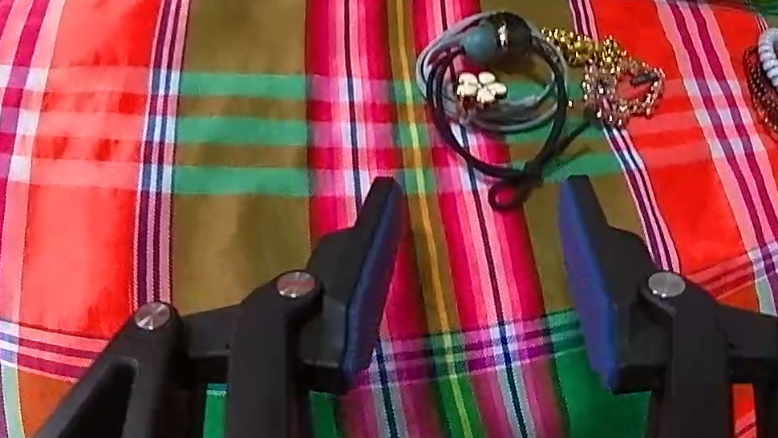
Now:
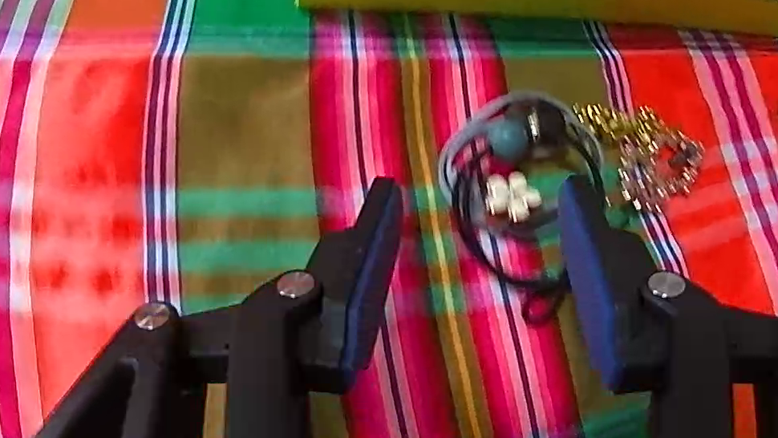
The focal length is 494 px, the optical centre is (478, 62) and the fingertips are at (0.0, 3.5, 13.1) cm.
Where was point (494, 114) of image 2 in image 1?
[468, 26]
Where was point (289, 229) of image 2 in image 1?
[280, 110]
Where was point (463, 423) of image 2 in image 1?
[429, 305]
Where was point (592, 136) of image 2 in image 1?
[557, 52]
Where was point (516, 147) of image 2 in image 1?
[486, 50]
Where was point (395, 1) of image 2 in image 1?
out of view
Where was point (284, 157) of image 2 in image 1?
[280, 50]
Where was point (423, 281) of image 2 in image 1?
[397, 164]
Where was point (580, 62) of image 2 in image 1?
out of view
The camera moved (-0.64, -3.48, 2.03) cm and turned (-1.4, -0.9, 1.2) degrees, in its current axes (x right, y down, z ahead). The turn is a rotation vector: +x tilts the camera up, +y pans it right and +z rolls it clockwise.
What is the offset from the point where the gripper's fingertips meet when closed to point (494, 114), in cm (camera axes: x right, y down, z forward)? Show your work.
Match in image 1: (468, 26)
Lens distortion: small
Without the rotation = (468, 26) rotated by (1.4, 0.9, -1.2) degrees = (475, 14)
Shift in y = 14 - 114 = -100 px
Pixels from centre = 14 - 62 = -48 px
Depth = (focal length * move down - pixels from centre * move ahead) / shift = (494 * (-3.48) - (-48) * 2.03) / (-100) = (-1719.12 - (-97.44)) / (-100) = -1621.68 / (-100) = 16.2 cm
Right of the camera = (x - centre x) * depth / focal length = (494 - 478) * 16.2 / 494 = 0.5 cm
Down from the camera = (y - centre y) * depth / focal length = (114 - 62) * 16.2 / 494 = 1.7 cm
From the fingertips = (right, down, depth) - fingertips = (0.5, 1.7, 16.2) - (0.0, 3.5, 13.1) = (0.5, -1.8, 3.1) cm
Is that point where the fingertips would close? no
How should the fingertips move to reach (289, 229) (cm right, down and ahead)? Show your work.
Match in image 1: (280, 110)
Lens distortion: too large to triangulate
Estimated depth: about 12.6 cm
Right of the camera: about -5.3 cm
Down from the camera: about 4.7 cm
From the fingertips = (right, down, depth) - fingertips = (-5.3, 4.7, 12.6) - (0.0, 3.5, 13.1) = (-5.3, 1.2, -0.5) cm
Is that point where the fingertips would close? no
